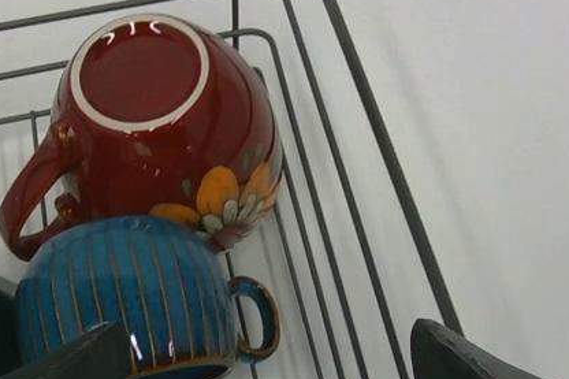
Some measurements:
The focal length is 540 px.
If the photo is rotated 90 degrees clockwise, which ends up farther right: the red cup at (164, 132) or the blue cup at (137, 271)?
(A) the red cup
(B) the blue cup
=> A
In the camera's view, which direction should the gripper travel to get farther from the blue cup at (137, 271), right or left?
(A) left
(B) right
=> B
